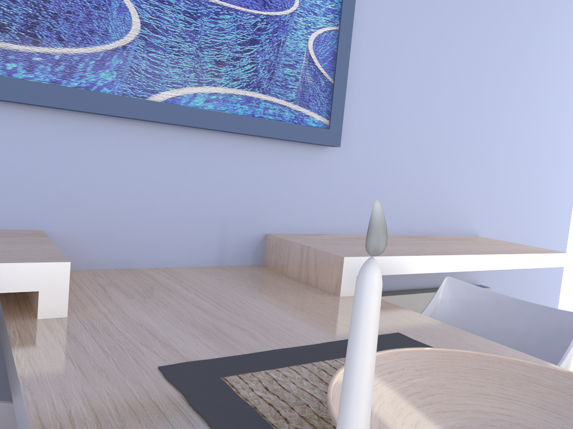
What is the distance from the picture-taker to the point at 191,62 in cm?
156

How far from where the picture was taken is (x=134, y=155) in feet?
5.15

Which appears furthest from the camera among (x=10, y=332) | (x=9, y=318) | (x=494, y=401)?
(x=9, y=318)

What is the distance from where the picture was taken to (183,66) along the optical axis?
155 centimetres

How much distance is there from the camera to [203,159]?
1698mm

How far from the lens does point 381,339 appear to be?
112 centimetres

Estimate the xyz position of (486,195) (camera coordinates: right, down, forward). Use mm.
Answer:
(1038, -97, 2574)

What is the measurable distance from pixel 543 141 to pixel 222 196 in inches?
78.8

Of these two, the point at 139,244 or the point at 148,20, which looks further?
the point at 139,244

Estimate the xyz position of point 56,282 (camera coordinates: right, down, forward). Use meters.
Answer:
(-0.49, 0.15, 1.06)

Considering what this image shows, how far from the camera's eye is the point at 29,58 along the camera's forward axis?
132 cm

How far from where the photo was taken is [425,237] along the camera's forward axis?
227cm

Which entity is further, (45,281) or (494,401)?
(45,281)

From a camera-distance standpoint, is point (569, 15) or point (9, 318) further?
point (569, 15)

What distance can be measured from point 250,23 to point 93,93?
57 cm

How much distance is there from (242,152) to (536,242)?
78.4 inches

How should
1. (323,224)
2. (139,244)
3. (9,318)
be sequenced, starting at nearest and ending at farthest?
(9,318) < (139,244) < (323,224)

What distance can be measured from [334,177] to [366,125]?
268 millimetres

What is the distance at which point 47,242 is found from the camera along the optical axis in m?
1.26

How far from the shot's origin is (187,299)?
1308mm

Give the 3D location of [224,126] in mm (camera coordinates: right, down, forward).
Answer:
(-207, -293, 1647)

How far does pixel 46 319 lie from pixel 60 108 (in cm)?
64

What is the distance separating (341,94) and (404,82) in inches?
16.8
